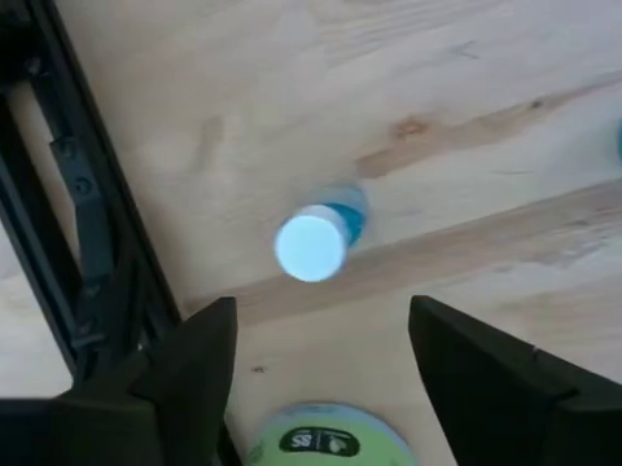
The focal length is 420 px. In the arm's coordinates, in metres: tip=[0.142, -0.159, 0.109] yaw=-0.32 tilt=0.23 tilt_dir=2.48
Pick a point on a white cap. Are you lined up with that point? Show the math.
White cap: at (311, 237)
Spot straight below the gripper: (334, 268)
Error right in the image ~ -0.008 m
Error up in the image ~ 0.010 m
Image right, in the arm's axes = (cos(yaw), sin(yaw)) = (cos(-0.32), sin(-0.32)) = (0.949, -0.315)
Image up, in the arm's axes = (-sin(yaw), cos(yaw)) = (0.315, 0.949)
Move = error right * image right + error up * image up = -0.008 * (0.949, -0.315) + 0.010 * (0.315, 0.949) = (-0.004, 0.012) m
New position = tip + move = (0.142, -0.159) + (-0.004, 0.012) = (0.138, -0.147) m
Length of the move = sqrt((-0.004)**2 + 0.012**2) = 0.013 m
Lined up (within 0.02 m)? 0.013 < 0.02, so yes
